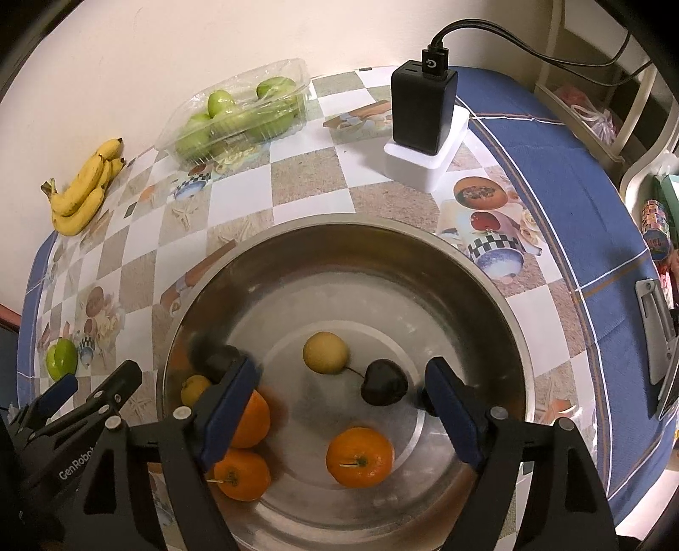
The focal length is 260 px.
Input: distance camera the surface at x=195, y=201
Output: 9.2 inches.
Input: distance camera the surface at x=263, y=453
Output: 5.8 inches.
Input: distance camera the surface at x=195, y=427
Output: 2.5 inches.
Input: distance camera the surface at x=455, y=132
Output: 7.1 inches.
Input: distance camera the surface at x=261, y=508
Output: 5.0 inches.
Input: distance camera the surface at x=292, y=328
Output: 6.8 inches.
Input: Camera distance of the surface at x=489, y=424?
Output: 2.4 inches.
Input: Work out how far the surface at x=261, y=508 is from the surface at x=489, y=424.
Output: 6.4 inches.
